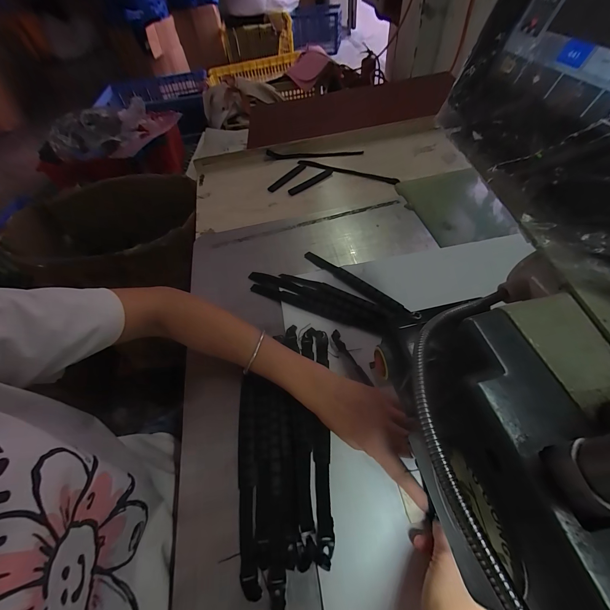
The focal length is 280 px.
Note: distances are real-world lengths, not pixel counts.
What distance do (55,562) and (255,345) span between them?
8.54 inches

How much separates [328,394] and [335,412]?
0.02 m

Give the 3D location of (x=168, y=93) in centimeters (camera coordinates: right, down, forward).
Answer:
(-90.8, -141.3, 189.2)

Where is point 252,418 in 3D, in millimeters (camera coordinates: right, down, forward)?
(-60, 130, 325)

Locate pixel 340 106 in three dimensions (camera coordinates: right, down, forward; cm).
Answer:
(12.6, -69.4, 99.2)

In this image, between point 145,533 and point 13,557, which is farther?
point 145,533

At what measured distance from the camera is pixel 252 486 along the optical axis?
0.29 metres

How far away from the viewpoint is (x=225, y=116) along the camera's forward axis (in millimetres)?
1563

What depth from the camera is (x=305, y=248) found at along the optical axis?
49.0 cm

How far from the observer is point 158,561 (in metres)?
0.29

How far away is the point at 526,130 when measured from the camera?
15.5 centimetres

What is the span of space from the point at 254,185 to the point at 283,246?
0.20m

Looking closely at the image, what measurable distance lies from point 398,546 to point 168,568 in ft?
0.78

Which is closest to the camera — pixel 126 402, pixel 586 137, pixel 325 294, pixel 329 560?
pixel 586 137

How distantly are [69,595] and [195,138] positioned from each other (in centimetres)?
155.8

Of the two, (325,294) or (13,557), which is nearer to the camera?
(13,557)

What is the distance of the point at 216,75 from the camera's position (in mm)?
1902

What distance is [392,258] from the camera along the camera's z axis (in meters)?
0.46

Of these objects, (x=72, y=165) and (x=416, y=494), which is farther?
(x=72, y=165)

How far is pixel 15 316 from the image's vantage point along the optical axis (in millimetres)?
221

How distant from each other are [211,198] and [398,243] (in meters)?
0.39

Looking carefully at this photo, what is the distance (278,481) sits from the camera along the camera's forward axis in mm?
287

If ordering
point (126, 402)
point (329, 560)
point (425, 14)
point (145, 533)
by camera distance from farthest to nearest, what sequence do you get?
point (425, 14)
point (126, 402)
point (145, 533)
point (329, 560)
